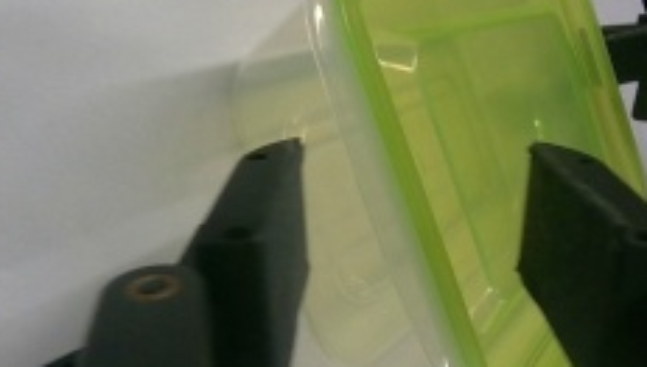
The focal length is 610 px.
Operator: Nearer to camera: the surface at (x=351, y=315), or the surface at (x=205, y=365)?
Robot: It looks like the surface at (x=205, y=365) is nearer.
Operator: Nearer to camera: the surface at (x=127, y=317), or the surface at (x=544, y=245)?
Robot: It looks like the surface at (x=127, y=317) is nearer.
Operator: Nearer to camera: the surface at (x=256, y=222), or the surface at (x=18, y=194)?
Robot: It looks like the surface at (x=256, y=222) is nearer.
Operator: What depth does the camera see the surface at (x=357, y=35) at?
Robot: The camera is 10.3 cm from the surface at (x=357, y=35).
